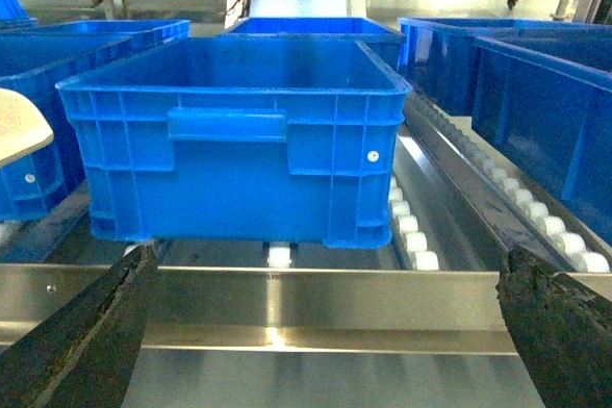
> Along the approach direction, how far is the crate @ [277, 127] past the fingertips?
251 mm
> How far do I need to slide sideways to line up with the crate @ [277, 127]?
Left: 21 mm
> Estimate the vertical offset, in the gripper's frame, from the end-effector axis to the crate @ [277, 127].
Down: 79 mm
